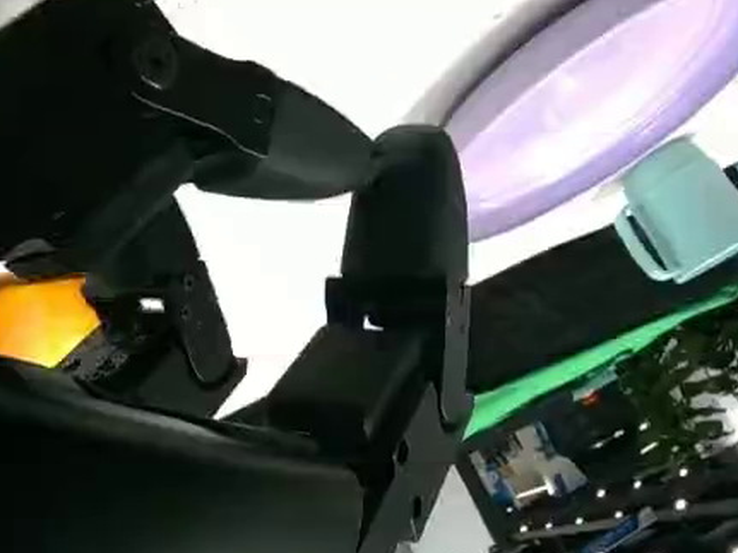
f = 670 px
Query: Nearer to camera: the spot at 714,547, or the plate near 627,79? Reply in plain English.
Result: Comparing the spot at 714,547 and the plate near 627,79, the smaller distance from the camera belongs to the plate near 627,79.
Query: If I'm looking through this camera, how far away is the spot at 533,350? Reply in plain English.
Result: The spot at 533,350 lies at roughly 94.0 cm from the camera.
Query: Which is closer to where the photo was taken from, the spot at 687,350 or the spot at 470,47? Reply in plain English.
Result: Of the spot at 470,47 and the spot at 687,350, the one nearer the lens is the spot at 470,47.
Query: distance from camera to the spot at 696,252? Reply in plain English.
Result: The camera is separated from the spot at 696,252 by 49.6 cm.
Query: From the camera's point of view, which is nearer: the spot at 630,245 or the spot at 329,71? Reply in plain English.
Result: Of the spot at 630,245 and the spot at 329,71, the one in front from the camera's view is the spot at 329,71.
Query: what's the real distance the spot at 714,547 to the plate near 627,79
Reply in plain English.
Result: Straight-line distance, the spot at 714,547 to the plate near 627,79: 506.3 cm.
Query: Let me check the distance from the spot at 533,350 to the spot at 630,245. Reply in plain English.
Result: Straight-line distance, the spot at 533,350 to the spot at 630,245: 42.5 cm.
